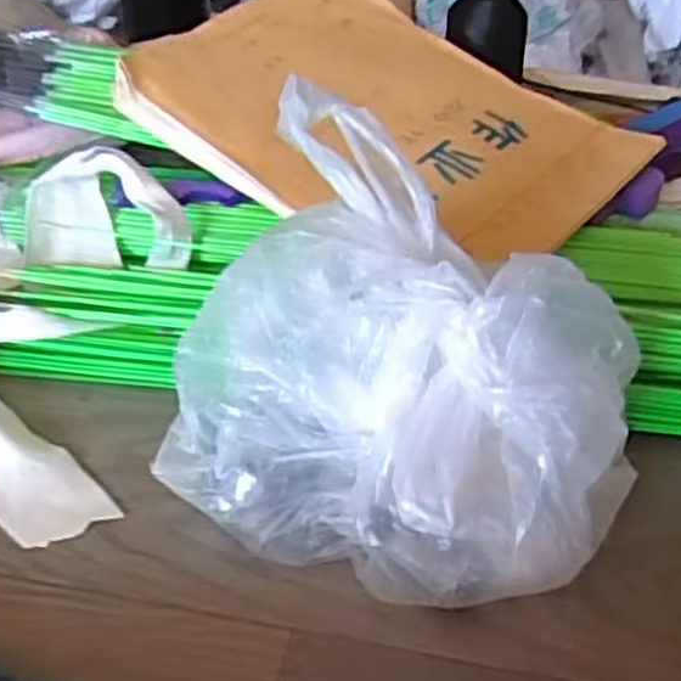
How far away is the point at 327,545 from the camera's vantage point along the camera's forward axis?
0.344 metres

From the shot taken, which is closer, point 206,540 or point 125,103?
point 206,540

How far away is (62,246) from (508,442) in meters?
0.277

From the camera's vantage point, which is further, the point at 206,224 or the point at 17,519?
the point at 206,224

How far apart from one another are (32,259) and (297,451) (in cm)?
21.4

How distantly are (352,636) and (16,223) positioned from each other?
291mm

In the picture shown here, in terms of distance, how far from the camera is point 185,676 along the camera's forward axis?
0.317 metres

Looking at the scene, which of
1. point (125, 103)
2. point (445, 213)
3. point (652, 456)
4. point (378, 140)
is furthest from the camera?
point (125, 103)

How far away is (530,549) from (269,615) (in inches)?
3.99

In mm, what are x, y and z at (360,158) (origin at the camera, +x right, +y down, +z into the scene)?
(8, -72, 357)

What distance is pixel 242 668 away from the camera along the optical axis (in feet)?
1.048

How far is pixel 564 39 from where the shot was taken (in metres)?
2.131

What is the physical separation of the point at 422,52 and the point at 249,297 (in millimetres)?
281

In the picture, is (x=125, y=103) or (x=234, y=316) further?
(x=125, y=103)

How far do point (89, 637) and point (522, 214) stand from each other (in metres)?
0.285

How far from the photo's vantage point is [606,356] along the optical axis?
33.0cm

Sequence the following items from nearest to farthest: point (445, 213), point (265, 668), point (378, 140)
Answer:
point (265, 668)
point (378, 140)
point (445, 213)

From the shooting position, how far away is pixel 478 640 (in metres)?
0.328

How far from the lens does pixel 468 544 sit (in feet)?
1.044

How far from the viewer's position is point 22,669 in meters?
0.318

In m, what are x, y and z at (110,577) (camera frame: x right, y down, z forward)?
(-0.089, 0.092, 0.352)

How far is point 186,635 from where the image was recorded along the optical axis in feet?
1.086

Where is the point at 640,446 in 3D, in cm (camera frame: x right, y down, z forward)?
(13.6, 4.8, 39.6)
